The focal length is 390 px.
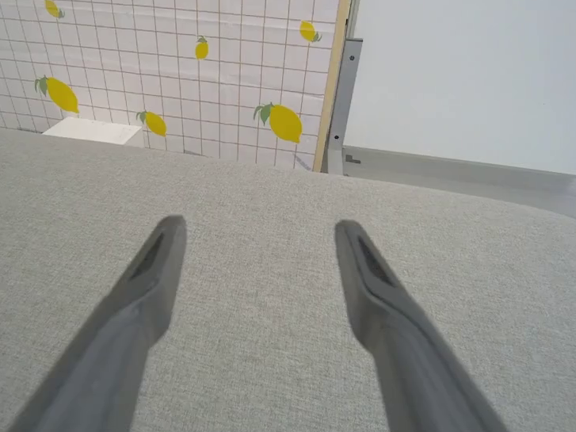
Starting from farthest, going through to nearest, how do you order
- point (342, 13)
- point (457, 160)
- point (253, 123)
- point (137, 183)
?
point (457, 160)
point (253, 123)
point (342, 13)
point (137, 183)

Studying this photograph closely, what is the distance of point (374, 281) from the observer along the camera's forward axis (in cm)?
9.1

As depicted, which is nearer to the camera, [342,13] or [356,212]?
[356,212]

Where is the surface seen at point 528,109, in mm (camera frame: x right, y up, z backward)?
(600, 268, -1028)

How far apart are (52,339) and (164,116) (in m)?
0.82

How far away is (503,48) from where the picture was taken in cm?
94.9

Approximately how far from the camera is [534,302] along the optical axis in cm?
32.0

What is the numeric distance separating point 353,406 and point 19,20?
109.1 centimetres

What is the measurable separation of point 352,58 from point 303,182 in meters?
0.68

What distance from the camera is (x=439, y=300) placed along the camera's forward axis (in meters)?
0.30

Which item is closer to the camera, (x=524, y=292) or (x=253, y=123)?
(x=524, y=292)

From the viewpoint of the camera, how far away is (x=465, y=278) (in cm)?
32.9

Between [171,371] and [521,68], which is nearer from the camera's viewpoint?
[171,371]

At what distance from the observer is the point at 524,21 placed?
0.91m

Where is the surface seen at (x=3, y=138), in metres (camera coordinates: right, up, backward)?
(-0.352, 0.096, -0.443)

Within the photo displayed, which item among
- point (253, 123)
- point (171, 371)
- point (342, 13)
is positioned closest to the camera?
point (171, 371)

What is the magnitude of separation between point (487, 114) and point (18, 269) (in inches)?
43.21

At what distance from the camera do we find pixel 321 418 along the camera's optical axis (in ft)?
0.72

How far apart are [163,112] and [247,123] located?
21.9 centimetres

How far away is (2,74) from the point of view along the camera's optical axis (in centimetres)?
93.7

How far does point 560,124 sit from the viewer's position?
3.412 ft

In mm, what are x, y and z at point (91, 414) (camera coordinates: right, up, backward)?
(-31, -31, -60)

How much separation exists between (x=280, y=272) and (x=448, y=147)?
3.131 ft
